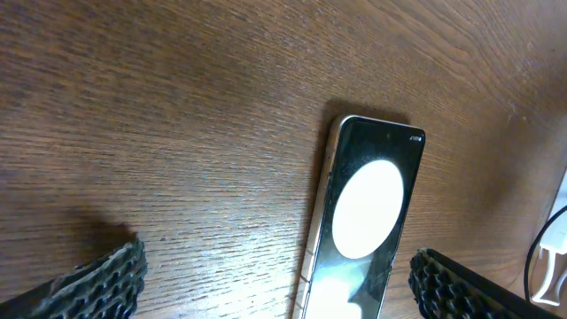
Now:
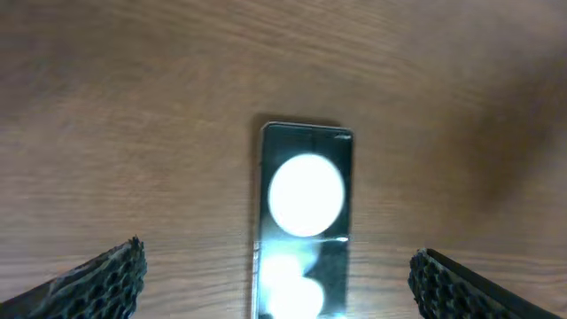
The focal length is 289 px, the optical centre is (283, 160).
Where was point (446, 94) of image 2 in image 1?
[496, 90]
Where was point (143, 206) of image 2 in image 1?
[171, 237]
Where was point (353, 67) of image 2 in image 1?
[436, 46]
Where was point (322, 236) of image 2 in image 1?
[373, 254]
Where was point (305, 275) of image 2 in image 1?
[350, 298]
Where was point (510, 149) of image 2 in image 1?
[520, 151]
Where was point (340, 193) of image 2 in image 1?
[400, 204]
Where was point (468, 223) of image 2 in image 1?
[475, 224]
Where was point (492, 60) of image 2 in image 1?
[535, 56]
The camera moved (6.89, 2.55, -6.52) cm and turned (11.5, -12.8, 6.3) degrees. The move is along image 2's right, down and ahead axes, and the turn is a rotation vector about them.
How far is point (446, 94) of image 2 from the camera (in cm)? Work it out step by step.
In image 1: (496, 90)
Lens distortion: small
With the camera's turn undone = (496, 90) rotated by (-11.5, 12.8, -6.3) degrees = (596, 110)
Parallax in x = 596 - 446 = 150 px
Pixels from centre = 596 - 283 = 313 px
Depth = (focal length * move right - pixels from centre * move ahead) / parallax = (289 * 6.89 - 313 * (-6.52)) / 150 = (1991.21 - (-2040.76)) / 150 = 4031.97 / 150 = 26.9 cm
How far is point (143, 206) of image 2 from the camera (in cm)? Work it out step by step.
In image 1: (171, 237)
Lens distortion: small
With the camera's turn undone = (171, 237) rotated by (-11.5, 12.8, -6.3) degrees = (247, 306)
Parallax in x = 247 - 143 = 104 px
Pixels from centre = 247 - 283 = -36 px
Depth = (focal length * move right - pixels from centre * move ahead) / parallax = (289 * 6.89 - (-36) * (-6.52)) / 104 = (1991.21 - 234.72) / 104 = 1756.49 / 104 = 16.9 cm
